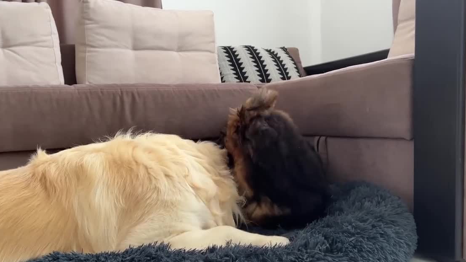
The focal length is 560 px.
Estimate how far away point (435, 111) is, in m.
1.31
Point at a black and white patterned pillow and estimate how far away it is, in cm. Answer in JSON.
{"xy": [255, 65], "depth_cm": 265.6}
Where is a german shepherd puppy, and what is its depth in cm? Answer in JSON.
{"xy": [274, 165], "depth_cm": 132.5}
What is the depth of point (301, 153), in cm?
135.1
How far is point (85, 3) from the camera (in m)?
2.22
